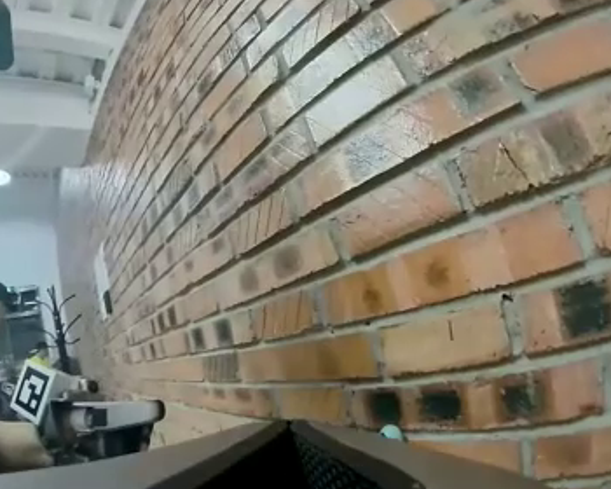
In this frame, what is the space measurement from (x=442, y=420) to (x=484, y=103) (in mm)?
276

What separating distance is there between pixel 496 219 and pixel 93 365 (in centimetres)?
258.3

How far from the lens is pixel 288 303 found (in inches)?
12.34

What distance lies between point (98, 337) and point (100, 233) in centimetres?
72.0

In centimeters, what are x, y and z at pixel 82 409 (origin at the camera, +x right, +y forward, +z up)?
(-24.0, 19.0, -16.7)

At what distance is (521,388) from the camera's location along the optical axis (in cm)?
15.9

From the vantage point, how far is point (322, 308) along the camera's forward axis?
0.283 m

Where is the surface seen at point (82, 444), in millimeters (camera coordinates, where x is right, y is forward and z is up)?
(-249, 181, -212)

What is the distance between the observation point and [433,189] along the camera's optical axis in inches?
8.52

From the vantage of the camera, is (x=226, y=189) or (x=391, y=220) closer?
(x=391, y=220)

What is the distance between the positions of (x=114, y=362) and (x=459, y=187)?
57.39 inches

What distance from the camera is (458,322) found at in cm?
19.8

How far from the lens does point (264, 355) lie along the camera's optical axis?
0.340 m

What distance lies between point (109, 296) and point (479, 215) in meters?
1.243

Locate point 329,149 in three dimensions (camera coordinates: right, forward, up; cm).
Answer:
(2.5, 28.1, 10.2)

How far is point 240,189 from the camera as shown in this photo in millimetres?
372

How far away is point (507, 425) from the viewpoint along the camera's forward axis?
0.160m

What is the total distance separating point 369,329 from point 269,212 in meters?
0.187

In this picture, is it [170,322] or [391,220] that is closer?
[391,220]

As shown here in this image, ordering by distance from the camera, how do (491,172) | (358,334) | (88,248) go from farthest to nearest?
(88,248), (358,334), (491,172)

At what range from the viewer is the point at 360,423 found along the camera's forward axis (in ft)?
0.804

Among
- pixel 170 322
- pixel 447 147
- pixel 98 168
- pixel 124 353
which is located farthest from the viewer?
pixel 98 168
